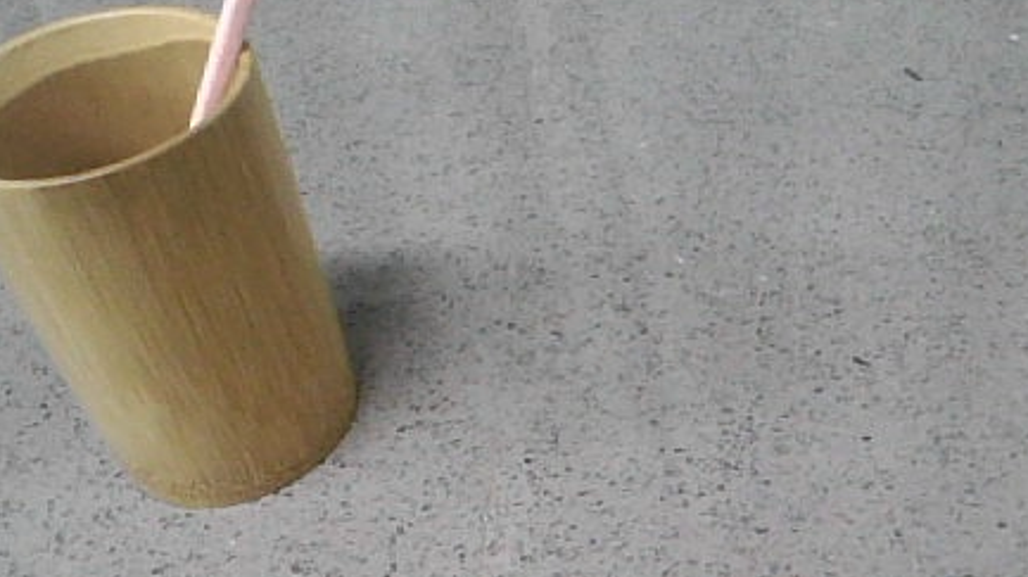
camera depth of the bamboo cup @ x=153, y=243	28.7 cm
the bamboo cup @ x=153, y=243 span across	7.8 cm
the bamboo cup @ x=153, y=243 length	14.5 cm
